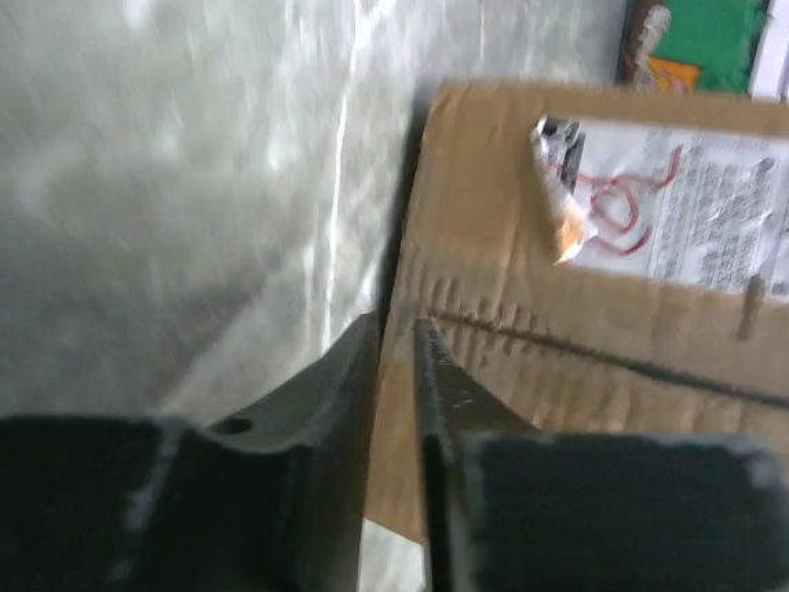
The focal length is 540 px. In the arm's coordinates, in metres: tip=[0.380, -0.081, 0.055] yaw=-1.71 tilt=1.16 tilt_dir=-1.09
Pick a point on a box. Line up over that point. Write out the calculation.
Box: at (588, 350)
Where the gripper would land: (275, 298)
Offset right in the picture ~ 0.046 m
Offset up in the picture ~ -0.016 m
Picture right, in the arm's axes = (cos(yaw), sin(yaw)) = (cos(-1.71), sin(-1.71)) = (-0.139, -0.990)
Picture up, in the arm's axes = (-sin(yaw), cos(yaw)) = (0.990, -0.139)
Move = offset right * picture right + offset up * picture up = 0.046 * (-0.139, -0.990) + (-0.016) * (0.990, -0.139) = (-0.022, -0.043) m
Goal = tip + move = (0.380, -0.081) + (-0.022, -0.043) = (0.358, -0.124) m
Length of the move = sqrt((-0.022)**2 + (-0.043)**2) = 0.048 m
Lined up already (within 0.02 m)? 0.048 >= 0.02, so no
